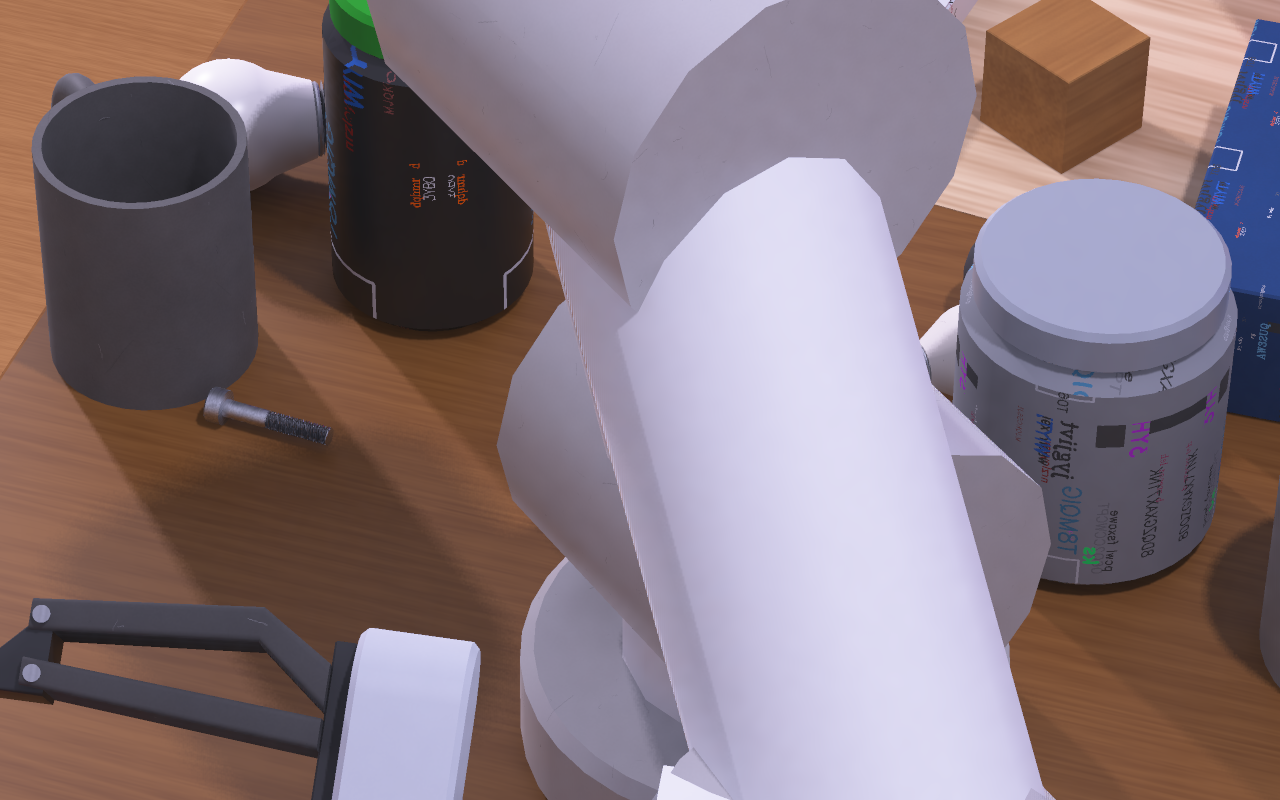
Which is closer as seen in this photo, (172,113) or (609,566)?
(609,566)

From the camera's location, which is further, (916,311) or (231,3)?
(231,3)

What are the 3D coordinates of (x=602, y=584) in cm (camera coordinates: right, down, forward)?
(-1.0, 5.2, 134.1)

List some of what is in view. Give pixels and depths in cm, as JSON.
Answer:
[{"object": "jar", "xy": [1103, 368], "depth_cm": 139.5}, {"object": "mug", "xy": [146, 265], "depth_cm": 147.3}]

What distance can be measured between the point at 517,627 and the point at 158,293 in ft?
0.51

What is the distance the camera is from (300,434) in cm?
149.6

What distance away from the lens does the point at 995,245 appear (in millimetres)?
1419

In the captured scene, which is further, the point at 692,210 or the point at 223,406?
the point at 223,406

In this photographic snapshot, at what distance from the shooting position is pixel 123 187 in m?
1.53

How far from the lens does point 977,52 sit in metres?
1.66

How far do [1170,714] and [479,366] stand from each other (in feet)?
0.85

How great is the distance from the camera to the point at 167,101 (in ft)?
4.96

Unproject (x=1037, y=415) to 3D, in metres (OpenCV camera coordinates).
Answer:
(0.117, 0.005, 1.409)

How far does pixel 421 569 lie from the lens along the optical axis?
1458 millimetres

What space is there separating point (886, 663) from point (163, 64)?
5.842 feet

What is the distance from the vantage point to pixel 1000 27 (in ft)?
5.26

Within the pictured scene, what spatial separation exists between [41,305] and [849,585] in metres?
1.61

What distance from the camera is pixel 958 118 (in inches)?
47.42
